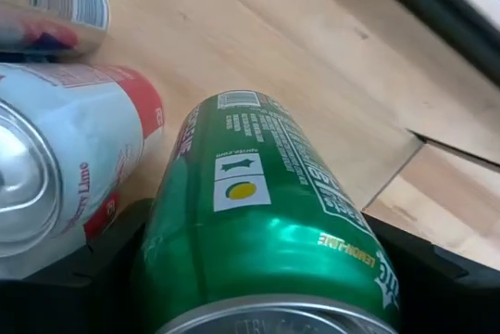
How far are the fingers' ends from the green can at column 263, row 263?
My estimate: 0.052 m.
